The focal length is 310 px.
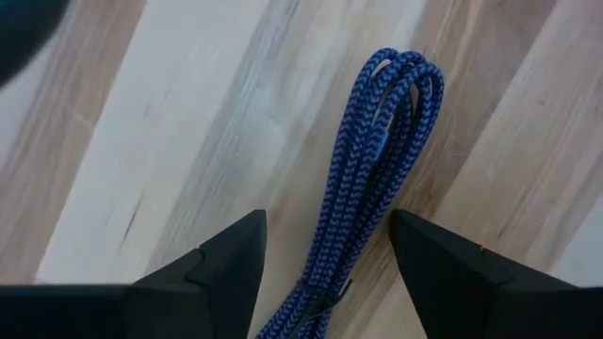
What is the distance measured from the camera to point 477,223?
0.105m

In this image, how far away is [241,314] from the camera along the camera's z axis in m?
0.079

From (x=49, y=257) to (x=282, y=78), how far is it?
0.124 meters

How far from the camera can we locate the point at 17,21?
0.119 meters

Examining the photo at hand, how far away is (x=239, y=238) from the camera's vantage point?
0.264 ft

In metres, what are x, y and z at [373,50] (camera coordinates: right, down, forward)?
(0.024, -0.042, 0.104)

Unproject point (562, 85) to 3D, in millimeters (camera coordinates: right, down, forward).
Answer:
(84, -28, 97)

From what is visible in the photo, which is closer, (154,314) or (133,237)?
(154,314)

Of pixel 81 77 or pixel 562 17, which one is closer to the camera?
pixel 562 17

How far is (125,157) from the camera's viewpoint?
4.70 inches

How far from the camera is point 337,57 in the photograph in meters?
0.106

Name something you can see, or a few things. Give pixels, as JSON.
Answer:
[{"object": "blue braided cable", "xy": [378, 141]}]

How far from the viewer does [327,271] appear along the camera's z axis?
10.4cm

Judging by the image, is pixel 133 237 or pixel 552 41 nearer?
pixel 552 41

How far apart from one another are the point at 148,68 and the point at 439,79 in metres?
0.104

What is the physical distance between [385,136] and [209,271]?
0.214 feet

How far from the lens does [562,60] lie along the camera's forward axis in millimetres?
97

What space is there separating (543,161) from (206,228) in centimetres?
12.1
